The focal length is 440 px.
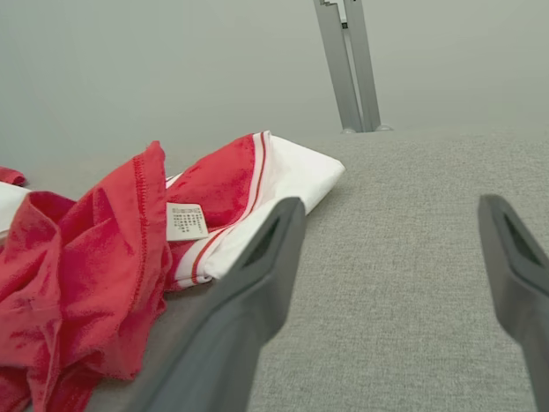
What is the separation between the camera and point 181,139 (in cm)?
95.9

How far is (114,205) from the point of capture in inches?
10.82

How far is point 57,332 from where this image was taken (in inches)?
9.49

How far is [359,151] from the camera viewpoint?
43.7cm

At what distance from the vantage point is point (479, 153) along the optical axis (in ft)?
1.200

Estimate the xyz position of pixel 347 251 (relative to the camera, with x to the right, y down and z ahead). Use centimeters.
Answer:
(5.1, 3.2, 30.1)

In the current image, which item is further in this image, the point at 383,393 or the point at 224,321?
the point at 383,393

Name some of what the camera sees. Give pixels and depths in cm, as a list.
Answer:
- small white label (187,221): 31.8 cm

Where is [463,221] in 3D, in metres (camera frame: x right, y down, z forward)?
(0.133, 0.012, 0.291)

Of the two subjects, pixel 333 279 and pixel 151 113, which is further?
pixel 151 113

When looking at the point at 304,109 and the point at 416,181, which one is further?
the point at 304,109

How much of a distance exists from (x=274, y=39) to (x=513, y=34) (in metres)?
0.405

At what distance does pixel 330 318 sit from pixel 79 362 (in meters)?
0.130

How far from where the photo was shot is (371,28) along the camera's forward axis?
2.282 feet

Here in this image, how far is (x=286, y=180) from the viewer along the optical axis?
1.176 ft

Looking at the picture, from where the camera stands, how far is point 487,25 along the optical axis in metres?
0.620

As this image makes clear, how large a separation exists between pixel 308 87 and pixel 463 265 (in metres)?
0.597

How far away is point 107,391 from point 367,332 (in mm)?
147
